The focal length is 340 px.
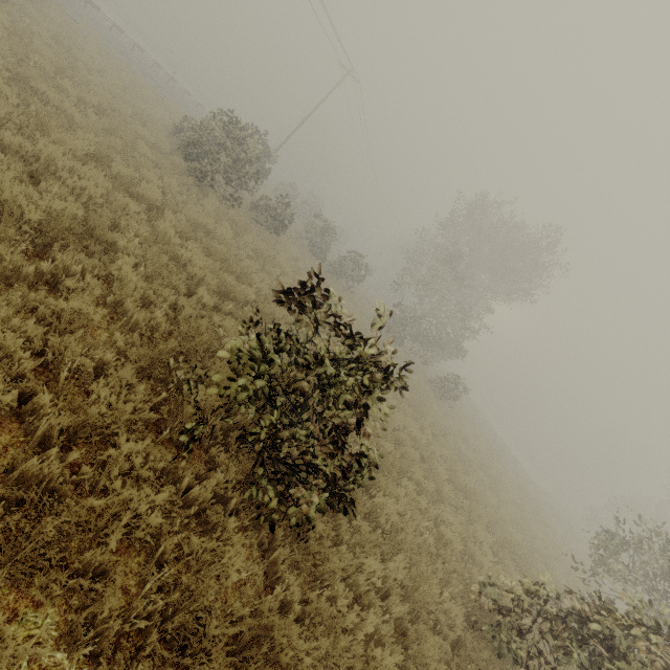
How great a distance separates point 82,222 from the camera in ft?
19.1

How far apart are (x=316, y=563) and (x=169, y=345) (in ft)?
12.0

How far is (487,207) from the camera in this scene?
1014 inches

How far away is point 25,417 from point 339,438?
3034 mm

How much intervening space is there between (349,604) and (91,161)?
32.1 ft

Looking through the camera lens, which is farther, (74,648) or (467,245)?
(467,245)

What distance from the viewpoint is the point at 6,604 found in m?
2.35

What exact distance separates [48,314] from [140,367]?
120 centimetres

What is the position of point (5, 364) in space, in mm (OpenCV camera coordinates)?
(-3067, 278, 3121)

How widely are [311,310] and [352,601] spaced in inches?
167

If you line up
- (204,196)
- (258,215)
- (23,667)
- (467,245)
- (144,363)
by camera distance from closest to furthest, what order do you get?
(23,667) < (144,363) < (204,196) < (258,215) < (467,245)

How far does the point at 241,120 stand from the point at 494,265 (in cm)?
1974

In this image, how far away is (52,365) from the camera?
3.83 metres

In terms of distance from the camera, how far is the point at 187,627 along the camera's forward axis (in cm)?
304

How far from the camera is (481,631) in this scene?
6.03 meters

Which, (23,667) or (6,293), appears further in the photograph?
(6,293)

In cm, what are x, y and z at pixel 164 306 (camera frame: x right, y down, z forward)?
(-295, -50, 581)

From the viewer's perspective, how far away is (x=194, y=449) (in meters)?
4.54

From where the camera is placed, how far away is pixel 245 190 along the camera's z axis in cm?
1944

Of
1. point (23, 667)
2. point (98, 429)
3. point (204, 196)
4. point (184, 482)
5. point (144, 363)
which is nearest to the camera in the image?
point (23, 667)

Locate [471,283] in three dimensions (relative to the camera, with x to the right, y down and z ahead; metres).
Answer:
(11.83, -4.49, 29.00)

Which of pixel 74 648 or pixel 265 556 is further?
pixel 265 556

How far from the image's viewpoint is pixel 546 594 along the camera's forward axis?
5.70 m
